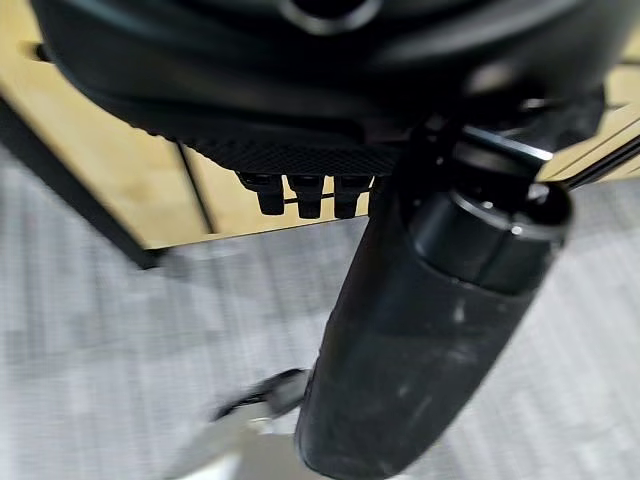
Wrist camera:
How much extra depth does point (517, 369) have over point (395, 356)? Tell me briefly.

Close to 70.8 centimetres.

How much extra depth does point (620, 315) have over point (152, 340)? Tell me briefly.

Close to 30.0 centimetres.

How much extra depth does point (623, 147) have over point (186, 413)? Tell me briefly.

Close to 24.5 centimetres.

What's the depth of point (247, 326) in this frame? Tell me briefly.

65.4 centimetres or so.

